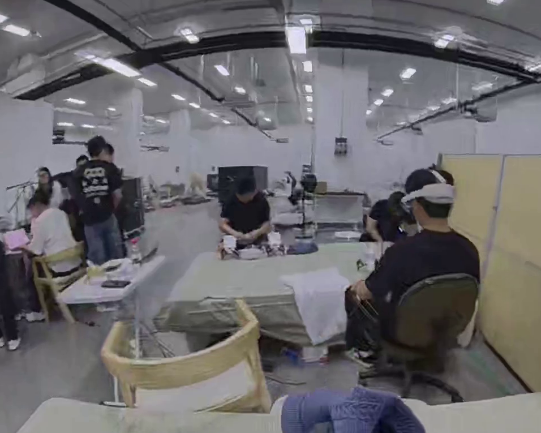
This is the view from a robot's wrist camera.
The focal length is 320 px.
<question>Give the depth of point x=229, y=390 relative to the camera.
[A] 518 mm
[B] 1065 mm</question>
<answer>[B]</answer>
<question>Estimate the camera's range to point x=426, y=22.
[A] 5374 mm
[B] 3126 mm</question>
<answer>[A]</answer>
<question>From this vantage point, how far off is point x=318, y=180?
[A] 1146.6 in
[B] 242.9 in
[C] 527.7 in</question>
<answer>[B]</answer>
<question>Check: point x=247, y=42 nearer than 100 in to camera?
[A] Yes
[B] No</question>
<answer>[B]</answer>
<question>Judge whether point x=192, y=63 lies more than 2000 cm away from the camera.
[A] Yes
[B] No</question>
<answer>[B]</answer>
